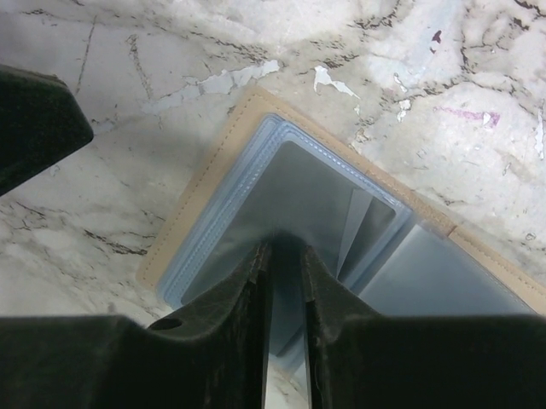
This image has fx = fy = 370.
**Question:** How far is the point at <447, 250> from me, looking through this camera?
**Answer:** about 15.3cm

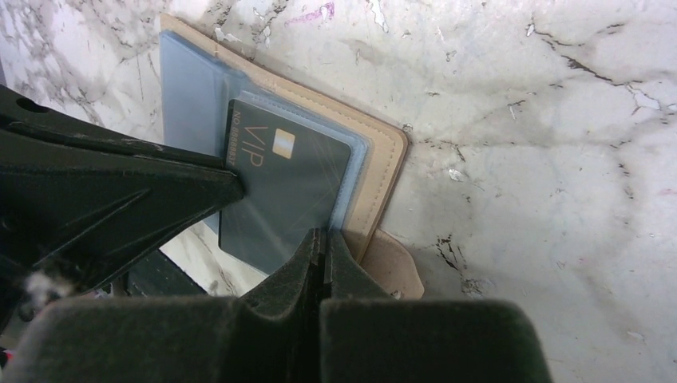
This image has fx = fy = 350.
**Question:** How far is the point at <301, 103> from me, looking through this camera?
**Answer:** about 14.2cm

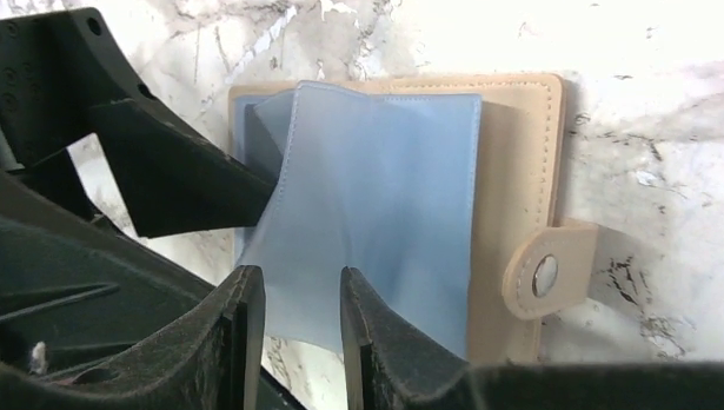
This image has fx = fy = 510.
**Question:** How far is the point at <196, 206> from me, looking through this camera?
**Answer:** about 21.4cm

